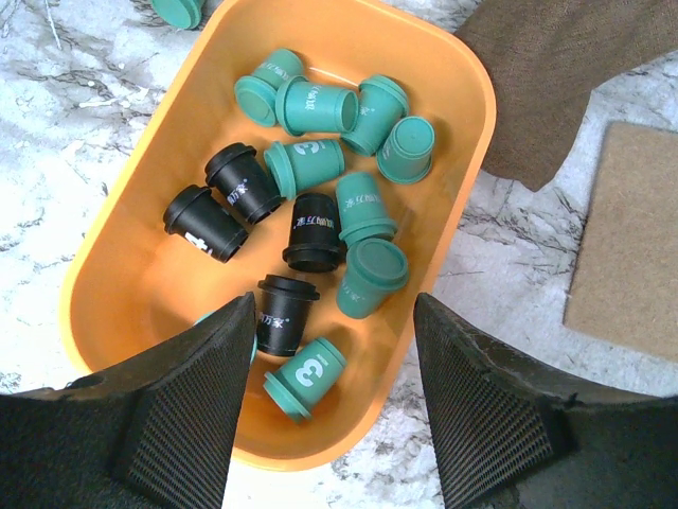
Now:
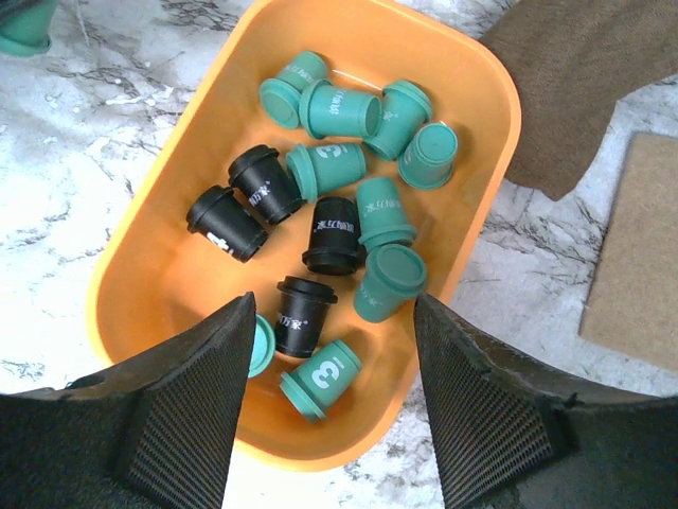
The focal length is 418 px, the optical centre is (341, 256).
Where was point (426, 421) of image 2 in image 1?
[415, 417]
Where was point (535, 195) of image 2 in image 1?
[515, 187]
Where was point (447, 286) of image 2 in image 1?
[428, 279]
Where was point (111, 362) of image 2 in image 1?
[90, 367]
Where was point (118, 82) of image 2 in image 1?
[91, 84]
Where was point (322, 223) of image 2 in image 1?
[302, 219]
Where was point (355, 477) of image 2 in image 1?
[344, 477]
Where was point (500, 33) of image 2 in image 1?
[473, 26]
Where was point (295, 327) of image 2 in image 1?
[276, 325]
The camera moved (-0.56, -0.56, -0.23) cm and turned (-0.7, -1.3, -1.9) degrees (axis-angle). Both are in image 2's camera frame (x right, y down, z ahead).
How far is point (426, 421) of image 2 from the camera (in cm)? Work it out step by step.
Match in image 1: (415, 417)
Lens distortion: small
With the camera's turn undone = (415, 417) rotated by (0.7, 1.3, 1.9) degrees = (419, 414)
Shift in x = 419 - 426 = -7 px, too small to triangulate
Estimated depth: about 26.0 cm
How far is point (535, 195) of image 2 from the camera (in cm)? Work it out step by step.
Match in image 1: (515, 187)
Lens distortion: small
With the camera's turn undone = (515, 187) rotated by (0.7, 1.3, 1.9) degrees = (529, 187)
Shift in y = 187 - 195 = -8 px, too small to triangulate
Estimated depth: about 28.4 cm
